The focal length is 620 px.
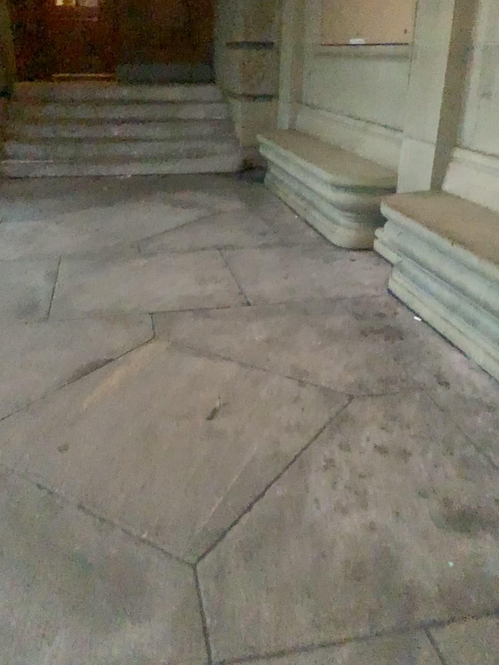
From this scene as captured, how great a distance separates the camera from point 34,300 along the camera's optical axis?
3228 millimetres

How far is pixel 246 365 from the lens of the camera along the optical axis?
103 inches

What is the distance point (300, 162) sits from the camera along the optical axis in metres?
4.76

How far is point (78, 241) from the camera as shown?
418cm

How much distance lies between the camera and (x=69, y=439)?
2.11 m

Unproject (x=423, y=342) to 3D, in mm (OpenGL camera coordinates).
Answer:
(788, -42, -2823)

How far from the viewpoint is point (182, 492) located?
6.13 feet

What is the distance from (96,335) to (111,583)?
148 centimetres

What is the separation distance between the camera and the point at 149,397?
7.78ft

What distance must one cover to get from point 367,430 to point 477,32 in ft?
7.17

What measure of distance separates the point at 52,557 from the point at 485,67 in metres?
2.91

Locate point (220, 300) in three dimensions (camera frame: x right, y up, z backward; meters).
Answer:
(-0.15, 0.17, -3.25)

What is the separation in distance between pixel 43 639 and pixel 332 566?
70 centimetres

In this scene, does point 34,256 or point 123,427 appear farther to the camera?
point 34,256

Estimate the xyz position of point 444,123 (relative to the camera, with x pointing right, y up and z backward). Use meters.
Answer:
(1.04, 1.12, -3.29)

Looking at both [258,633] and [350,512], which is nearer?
[258,633]

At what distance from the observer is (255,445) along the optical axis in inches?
82.5

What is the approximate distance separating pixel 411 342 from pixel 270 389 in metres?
0.78

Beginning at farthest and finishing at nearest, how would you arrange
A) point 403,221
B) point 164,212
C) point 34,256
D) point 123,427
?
point 164,212 > point 34,256 > point 403,221 > point 123,427

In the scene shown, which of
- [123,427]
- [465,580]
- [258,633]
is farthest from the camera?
[123,427]

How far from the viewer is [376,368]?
2.59m

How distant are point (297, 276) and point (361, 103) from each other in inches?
72.0

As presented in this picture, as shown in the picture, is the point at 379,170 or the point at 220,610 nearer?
the point at 220,610
